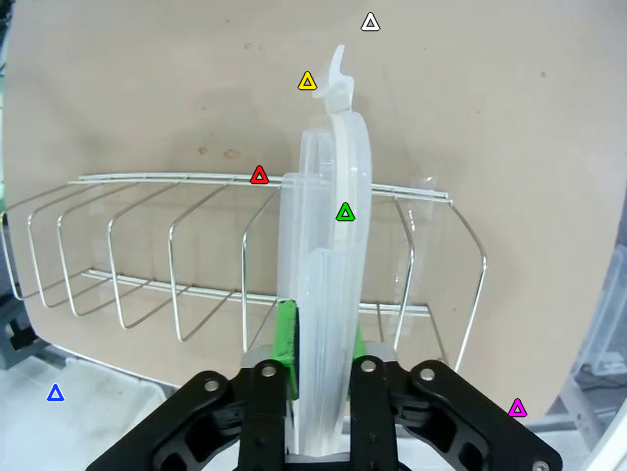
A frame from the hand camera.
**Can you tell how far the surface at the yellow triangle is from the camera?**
22.1 cm.

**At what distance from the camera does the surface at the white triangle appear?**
20.3 cm.

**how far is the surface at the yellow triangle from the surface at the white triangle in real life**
6.0 cm.

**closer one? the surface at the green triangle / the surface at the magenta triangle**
The surface at the green triangle.

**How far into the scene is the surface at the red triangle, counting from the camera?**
24.5 cm.

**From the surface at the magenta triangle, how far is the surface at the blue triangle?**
175.9 cm.

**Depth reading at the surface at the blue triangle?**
123.3 cm.

